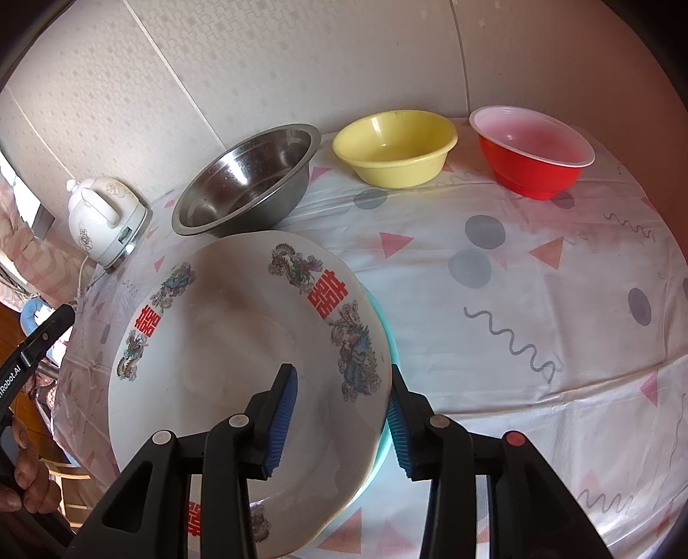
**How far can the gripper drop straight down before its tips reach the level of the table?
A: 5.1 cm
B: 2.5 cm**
B

